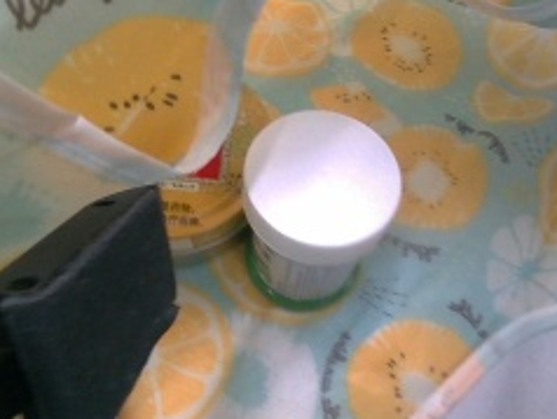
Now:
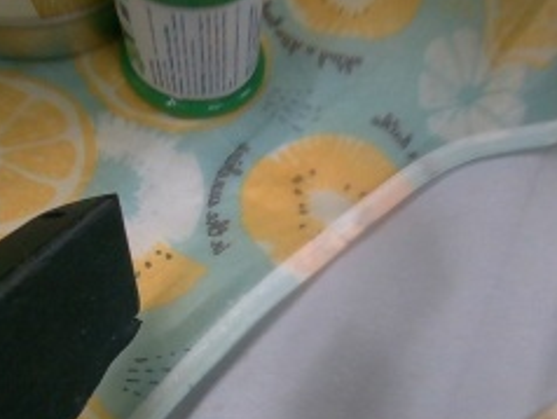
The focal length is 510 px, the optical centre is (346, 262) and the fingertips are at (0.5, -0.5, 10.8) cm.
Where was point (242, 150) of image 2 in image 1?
[345, 338]
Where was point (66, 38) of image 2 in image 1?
[207, 252]
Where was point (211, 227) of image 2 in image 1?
[327, 412]
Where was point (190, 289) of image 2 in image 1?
out of view
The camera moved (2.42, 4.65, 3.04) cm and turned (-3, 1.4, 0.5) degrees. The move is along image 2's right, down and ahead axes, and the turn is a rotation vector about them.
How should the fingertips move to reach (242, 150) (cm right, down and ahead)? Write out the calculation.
Match in image 1: (345, 338)
Lens distortion: small
Corrected for the turn = (345, 338) rotated by (3, -1.4, -0.5) degrees = (333, 311)
Shift in y = 311 - 150 = 161 px
Pixels from centre = 311 - 262 = 49 px
Depth = (focal length * move down - pixels from centre * move ahead) / shift = (510 * 4.65 - 49 * 3.04) / 161 = (2371.5 - 148.96) / 161 = 2222.54 / 161 = 13.8 cm
Right of the camera = (x - centre x) * depth / focal length = (242 - 346) * 13.8 / 510 = -2.8 cm
Down from the camera = (y - centre y) * depth / focal length = (150 - 262) * 13.8 / 510 = -3.0 cm
From the fingertips = (right, down, depth) - fingertips = (-2.8, -3.0, 13.8) - (0.5, -0.5, 10.8) = (-3.3, -2.5, 3.0) cm
Between the fingers? no
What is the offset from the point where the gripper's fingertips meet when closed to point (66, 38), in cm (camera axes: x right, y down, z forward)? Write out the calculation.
Match in image 1: (207, 252)
Lens distortion: small
Corrected for the turn = (207, 252) rotated by (3, -1.4, -0.5) degrees = (193, 226)
Shift in y = 226 - 38 = 188 px
Pixels from centre = 226 - 262 = -36 px
Depth = (focal length * move down - pixels from centre * move ahead) / shift = (510 * 4.65 - (-36) * 3.04) / 188 = (2371.5 - (-109.44)) / 188 = 2480.94 / 188 = 13.2 cm
Right of the camera = (x - centre x) * depth / focal length = (66 - 346) * 13.2 / 510 = -7.2 cm
Down from the camera = (y - centre y) * depth / focal length = (38 - 262) * 13.2 / 510 = -5.8 cm
From the fingertips = (right, down, depth) - fingertips = (-7.2, -5.8, 13.2) - (0.5, -0.5, 10.8) = (-7.7, -5.3, 2.4) cm
Between the fingers? no
